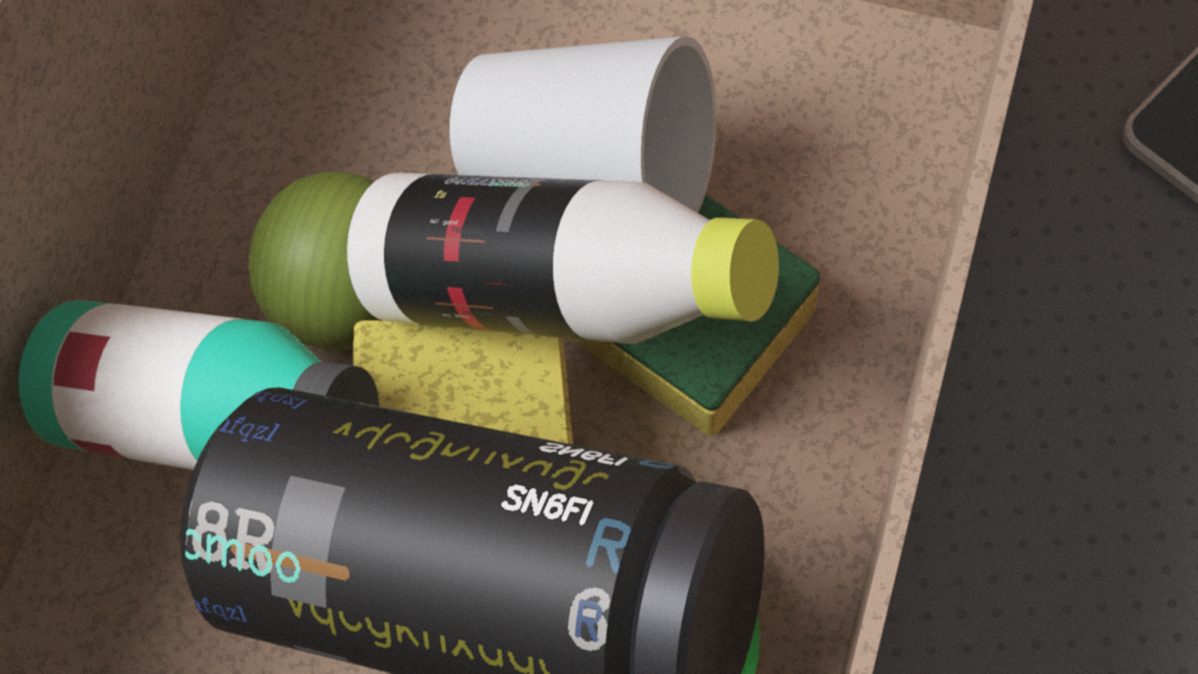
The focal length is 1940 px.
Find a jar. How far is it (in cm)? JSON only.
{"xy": [464, 546], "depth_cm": 49.6}
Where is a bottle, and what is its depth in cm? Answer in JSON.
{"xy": [552, 257], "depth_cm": 58.3}
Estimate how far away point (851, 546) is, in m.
0.68
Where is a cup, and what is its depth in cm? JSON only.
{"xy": [591, 115], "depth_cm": 64.1}
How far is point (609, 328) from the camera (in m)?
0.58
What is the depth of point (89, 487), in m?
0.70
